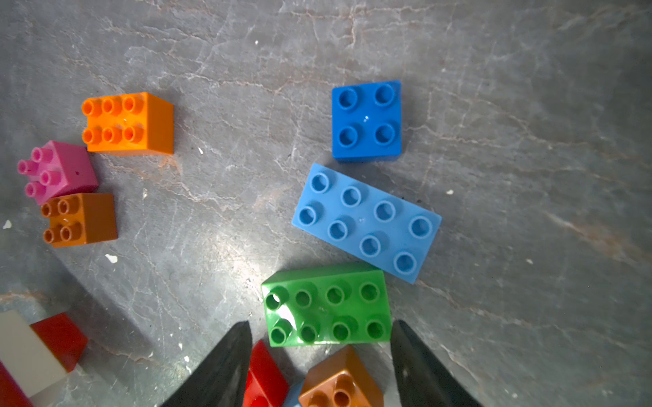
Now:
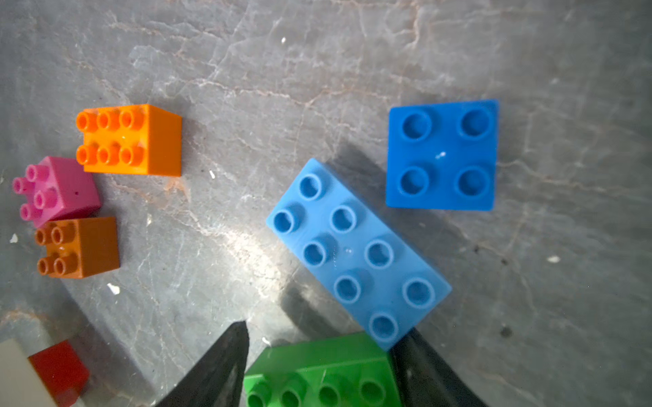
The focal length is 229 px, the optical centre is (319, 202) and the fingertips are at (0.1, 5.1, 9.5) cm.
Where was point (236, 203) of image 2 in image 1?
[222, 172]
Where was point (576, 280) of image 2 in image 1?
[464, 205]
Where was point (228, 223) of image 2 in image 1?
[215, 189]
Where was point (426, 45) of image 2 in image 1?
[360, 46]
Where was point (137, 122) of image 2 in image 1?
[137, 106]
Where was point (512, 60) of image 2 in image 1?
[416, 56]
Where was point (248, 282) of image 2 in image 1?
[233, 236]
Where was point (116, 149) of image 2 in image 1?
[119, 129]
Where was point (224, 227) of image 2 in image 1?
[212, 193]
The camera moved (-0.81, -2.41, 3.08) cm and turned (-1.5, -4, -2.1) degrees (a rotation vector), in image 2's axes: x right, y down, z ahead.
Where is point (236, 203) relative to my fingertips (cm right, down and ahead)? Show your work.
Same point in image 1: (222, 172)
Lens distortion: small
Without the rotation = (222, 172) rotated by (1.5, 4, 2.1) degrees = (241, 164)
Disparity in y = 164 - 203 = -39 px
Pixels from centre = 164 - 202 = -38 px
Depth = (focal length * move down - pixels from centre * move ahead) / disparity = (229 * (-2.41) - (-38) * 3.08) / (-39) = (-551.89 - (-117.04)) / (-39) = -434.85 / (-39) = 11.2 cm
Right of the camera = (x - centre x) * depth / focal length = (236 - 319) * 11.2 / 229 = -4.1 cm
Down from the camera = (y - centre y) * depth / focal length = (203 - 202) * 11.2 / 229 = 0.0 cm
Offset = (right, down, depth) - fingertips = (-4.1, 0.0, 11.2) - (0.1, 5.1, 9.5) = (-4.2, -5.1, 1.7) cm
If I closed now, would that point be between the fingertips? no
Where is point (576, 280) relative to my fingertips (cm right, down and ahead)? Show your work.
Same point in image 1: (464, 205)
Lens distortion: small
Without the rotation = (464, 205) rotated by (1.5, 4, 2.1) degrees = (487, 205)
Disparity in x = 487 - 576 = -89 px
Pixels from centre = 487 - 319 = 168 px
Depth = (focal length * move right - pixels from centre * move ahead) / disparity = (229 * (-0.81) - 168 * 3.08) / (-89) = (-185.49 - 517.44) / (-89) = -702.93 / (-89) = 7.9 cm
Right of the camera ~ 8.9 cm
Down from the camera ~ 2.5 cm
Offset = (right, down, depth) - fingertips = (8.9, 2.5, 7.9) - (0.1, 5.1, 9.5) = (8.8, -2.6, -1.6) cm
If I closed now, would that point be between the fingertips? no
